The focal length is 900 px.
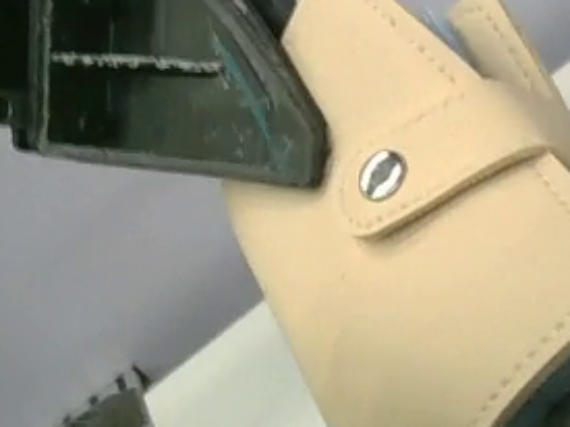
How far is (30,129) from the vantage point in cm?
23.1

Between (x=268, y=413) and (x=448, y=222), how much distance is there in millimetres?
536

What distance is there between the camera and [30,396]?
788mm

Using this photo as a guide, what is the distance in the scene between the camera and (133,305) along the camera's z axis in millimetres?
782

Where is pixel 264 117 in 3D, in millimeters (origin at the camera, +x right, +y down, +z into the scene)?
(-4, -20, 191)

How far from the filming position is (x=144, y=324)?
0.793m

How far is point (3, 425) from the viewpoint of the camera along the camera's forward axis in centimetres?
79.1

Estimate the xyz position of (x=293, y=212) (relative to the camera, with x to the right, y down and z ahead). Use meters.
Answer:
(0.002, 0.000, 0.189)

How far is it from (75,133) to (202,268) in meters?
0.566

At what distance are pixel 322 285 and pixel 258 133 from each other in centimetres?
3.7

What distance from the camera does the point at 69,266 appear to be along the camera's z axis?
745 millimetres

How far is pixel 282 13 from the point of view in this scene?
209 mm

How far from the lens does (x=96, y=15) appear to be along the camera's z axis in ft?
0.741

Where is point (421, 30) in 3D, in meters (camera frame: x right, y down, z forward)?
(0.026, -0.034, 0.171)

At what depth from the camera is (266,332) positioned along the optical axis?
0.732 meters
